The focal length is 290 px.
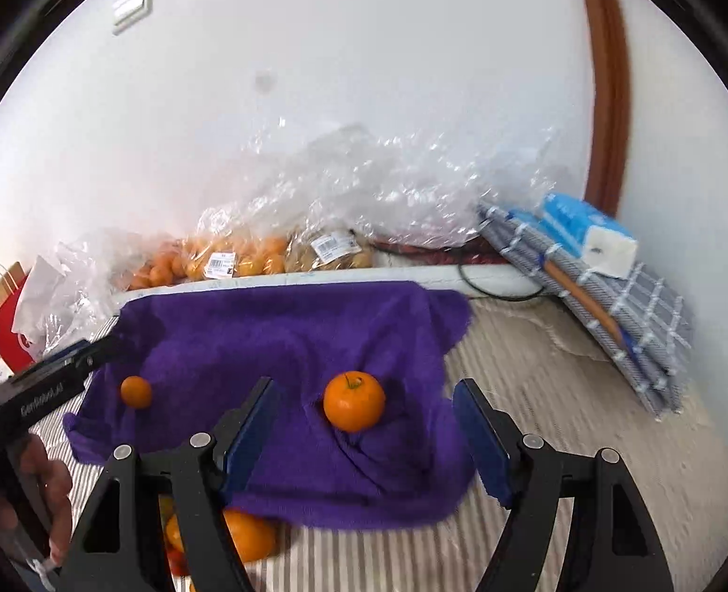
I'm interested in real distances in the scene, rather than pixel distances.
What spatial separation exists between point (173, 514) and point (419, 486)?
0.560ft

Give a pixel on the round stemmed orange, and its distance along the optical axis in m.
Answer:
[354,402], 0.178 m

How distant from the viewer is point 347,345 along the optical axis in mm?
253

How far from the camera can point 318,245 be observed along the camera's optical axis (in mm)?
338

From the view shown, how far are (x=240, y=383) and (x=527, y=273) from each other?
303mm

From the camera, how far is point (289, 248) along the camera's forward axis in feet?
1.195

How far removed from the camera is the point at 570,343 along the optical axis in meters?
0.242

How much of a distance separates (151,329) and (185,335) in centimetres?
4.9

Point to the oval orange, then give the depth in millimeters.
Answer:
(136, 392), 195 millimeters

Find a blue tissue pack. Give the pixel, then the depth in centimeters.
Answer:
(592, 230), 24.5 centimeters

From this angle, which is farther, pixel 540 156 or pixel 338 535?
pixel 540 156

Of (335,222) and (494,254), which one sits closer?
(494,254)

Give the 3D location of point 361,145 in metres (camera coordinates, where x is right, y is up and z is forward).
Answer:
(-0.004, 0.208, 0.361)

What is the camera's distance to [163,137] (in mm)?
328

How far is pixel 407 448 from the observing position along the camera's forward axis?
0.566ft

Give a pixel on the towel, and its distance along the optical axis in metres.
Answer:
[276, 329], 0.279 metres

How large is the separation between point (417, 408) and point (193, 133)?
1.532ft

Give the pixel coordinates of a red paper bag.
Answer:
(5, 315)

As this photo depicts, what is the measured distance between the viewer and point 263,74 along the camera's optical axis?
302 millimetres

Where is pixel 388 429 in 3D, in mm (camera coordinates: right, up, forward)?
(17, -93, 187)

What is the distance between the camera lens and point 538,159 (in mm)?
357

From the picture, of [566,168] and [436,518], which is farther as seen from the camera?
[566,168]
